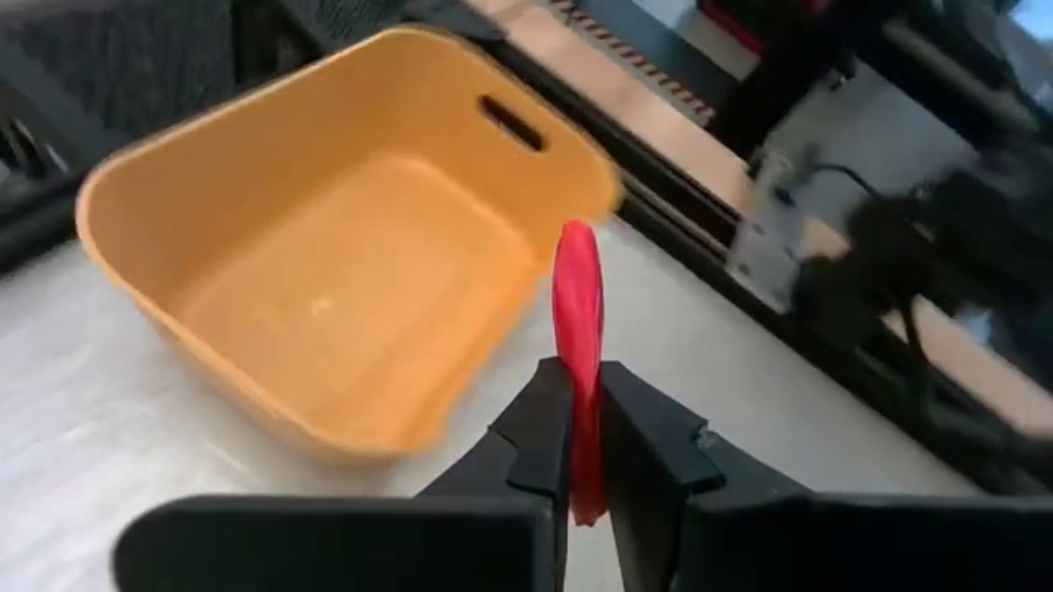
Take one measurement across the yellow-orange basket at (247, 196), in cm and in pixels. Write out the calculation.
Real size ≈ 15.3 cm
Edge pixels: (212, 112), (503, 337)
Size in the image = √((503 - 212)² + (337 - 112)²) = 368 px
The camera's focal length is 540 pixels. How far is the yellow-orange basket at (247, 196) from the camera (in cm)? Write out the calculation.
Depth = focal length × real size / size in the image = 540 × 15.3 / 368 = 22.5 cm
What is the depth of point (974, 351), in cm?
41.6
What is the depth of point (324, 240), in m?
0.269
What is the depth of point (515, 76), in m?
0.394
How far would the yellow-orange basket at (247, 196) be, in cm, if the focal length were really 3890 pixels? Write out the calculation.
Depth = focal length × real size / size in the image = 3890 × 15.3 / 368 = 161.7 cm
